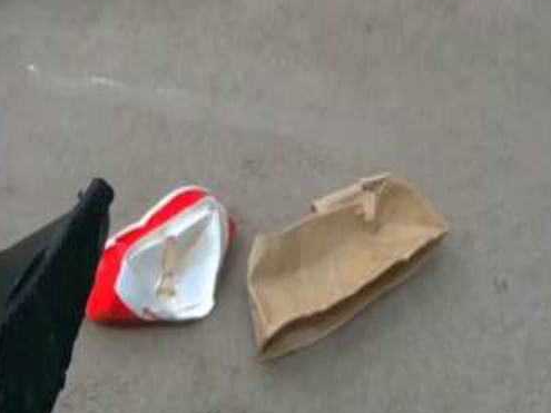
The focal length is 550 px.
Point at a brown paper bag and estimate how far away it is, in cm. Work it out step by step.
Pixel: (317, 271)
Opposite edges: (252, 309), (428, 202)
Size in the image = √((428 − 252)² + (309 − 202)²) = 206 px
Actual size ≈ 19.3 cm
Distance = focal length × actual size ÷ size in the image = 550 × 19.3 ÷ 206 = 51.5 cm
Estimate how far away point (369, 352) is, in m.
0.490
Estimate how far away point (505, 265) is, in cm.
55.7
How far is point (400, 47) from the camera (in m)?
0.826
